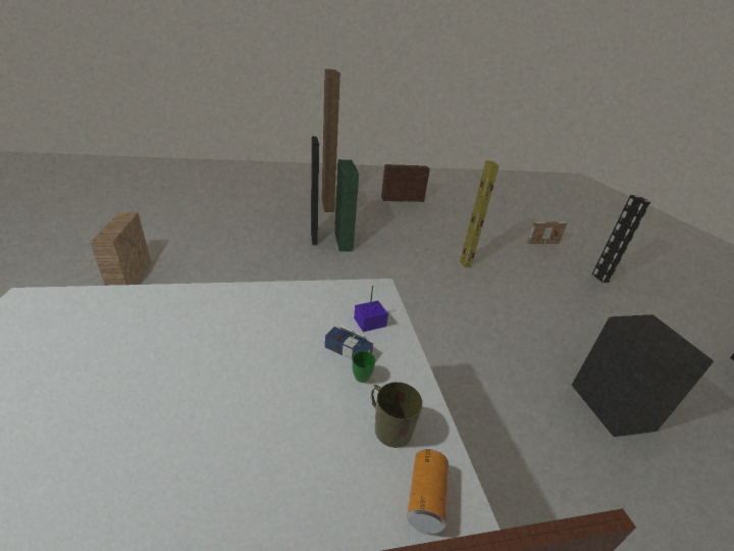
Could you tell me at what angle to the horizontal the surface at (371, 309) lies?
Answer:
0 deg
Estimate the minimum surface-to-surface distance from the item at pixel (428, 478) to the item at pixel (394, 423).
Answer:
4.0 centimeters
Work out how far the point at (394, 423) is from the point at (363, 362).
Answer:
23.1 centimeters
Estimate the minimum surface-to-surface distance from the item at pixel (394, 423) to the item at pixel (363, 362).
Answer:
6.1 centimeters
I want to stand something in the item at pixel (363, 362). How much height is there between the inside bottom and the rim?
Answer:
5.9 centimeters
